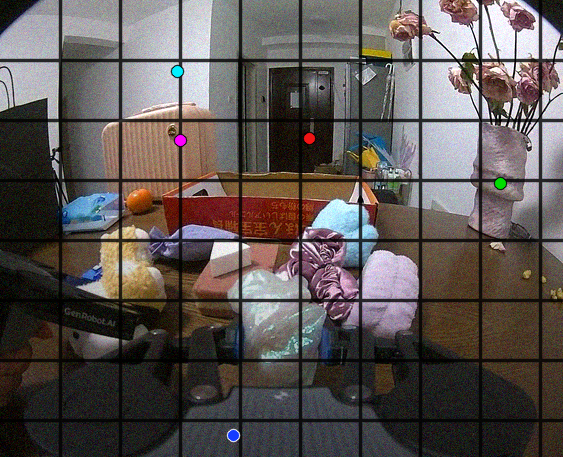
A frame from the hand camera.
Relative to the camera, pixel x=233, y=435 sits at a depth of 4.2 cm.
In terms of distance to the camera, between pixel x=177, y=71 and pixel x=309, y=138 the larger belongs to pixel x=309, y=138.
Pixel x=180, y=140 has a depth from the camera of 51.6 cm.
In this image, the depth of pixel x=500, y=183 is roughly 37.8 cm.
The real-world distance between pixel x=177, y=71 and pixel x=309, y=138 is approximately 276.8 cm.
